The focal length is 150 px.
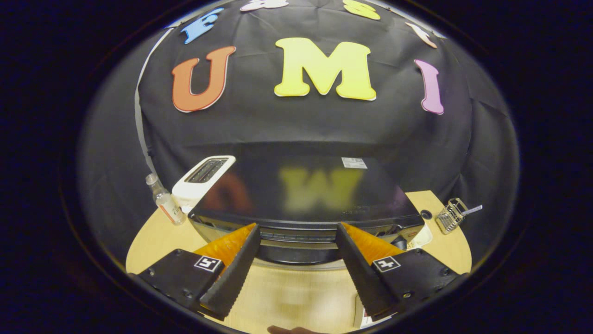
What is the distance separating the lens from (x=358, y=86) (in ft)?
1.30

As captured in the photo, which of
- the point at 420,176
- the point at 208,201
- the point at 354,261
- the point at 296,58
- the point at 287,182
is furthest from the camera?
the point at 420,176

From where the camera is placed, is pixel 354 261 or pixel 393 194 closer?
pixel 354 261

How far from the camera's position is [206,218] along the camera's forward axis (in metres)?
0.15

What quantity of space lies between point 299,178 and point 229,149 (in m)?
0.37

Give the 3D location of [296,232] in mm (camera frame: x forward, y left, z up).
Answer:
(150, 4, -78)

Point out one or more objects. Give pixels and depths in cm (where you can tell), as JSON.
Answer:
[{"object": "small clear bottle", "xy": [164, 200]}, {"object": "pale wooden desk", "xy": [152, 240]}, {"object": "white slot toaster", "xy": [204, 178], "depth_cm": 30.1}, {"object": "wire basket", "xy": [451, 215]}, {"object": "black toaster oven", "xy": [305, 195], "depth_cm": 20.4}]

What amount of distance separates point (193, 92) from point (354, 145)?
0.65m

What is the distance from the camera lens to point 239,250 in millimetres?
91

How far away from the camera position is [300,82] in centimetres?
39.8

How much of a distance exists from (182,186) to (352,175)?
0.37m

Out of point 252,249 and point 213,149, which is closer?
point 252,249

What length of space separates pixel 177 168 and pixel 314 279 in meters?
0.73

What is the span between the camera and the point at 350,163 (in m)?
0.30

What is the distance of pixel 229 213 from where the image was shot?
0.16 metres

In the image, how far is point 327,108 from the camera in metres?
0.44

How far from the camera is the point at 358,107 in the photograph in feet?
1.41

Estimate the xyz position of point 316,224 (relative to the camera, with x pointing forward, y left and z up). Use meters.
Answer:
(0.155, -0.017, -0.069)
